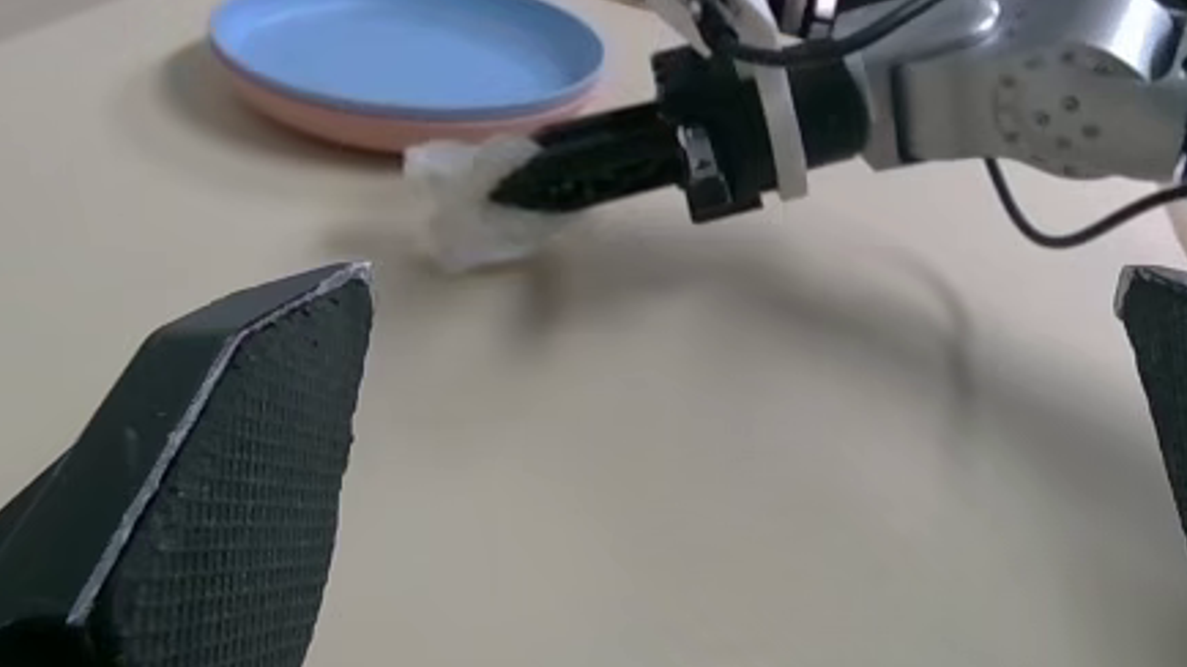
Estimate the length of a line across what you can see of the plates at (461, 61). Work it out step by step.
Real size ≈ 18.6 cm
Edge pixels: (220, 61), (603, 61)
Size in pixels = 603 - 220 = 383 px
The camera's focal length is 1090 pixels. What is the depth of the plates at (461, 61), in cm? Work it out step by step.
Distance = focal length · real size / size in pixels = 1090 · 18.6 / 383 = 52.9 cm
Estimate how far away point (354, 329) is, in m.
0.097
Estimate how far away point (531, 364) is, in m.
0.365
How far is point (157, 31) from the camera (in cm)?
56.8
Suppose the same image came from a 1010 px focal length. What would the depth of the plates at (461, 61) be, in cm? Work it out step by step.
Distance = focal length · real size / size in pixels = 1010 · 18.6 / 383 = 49.0 cm
